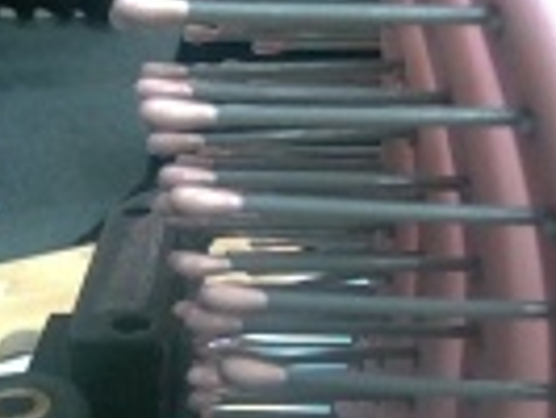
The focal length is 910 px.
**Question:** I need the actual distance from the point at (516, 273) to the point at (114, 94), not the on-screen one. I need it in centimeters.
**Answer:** Roughly 228.4 cm in a straight line.

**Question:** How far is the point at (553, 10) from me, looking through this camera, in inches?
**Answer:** 2.4 in from the camera.

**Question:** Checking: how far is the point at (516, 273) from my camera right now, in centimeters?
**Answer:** It's about 6.9 cm away.

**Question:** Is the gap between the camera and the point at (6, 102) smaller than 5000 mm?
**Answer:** yes

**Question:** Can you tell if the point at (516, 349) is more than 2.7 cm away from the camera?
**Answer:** yes

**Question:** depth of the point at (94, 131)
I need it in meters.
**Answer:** 2.083 m, roughly.

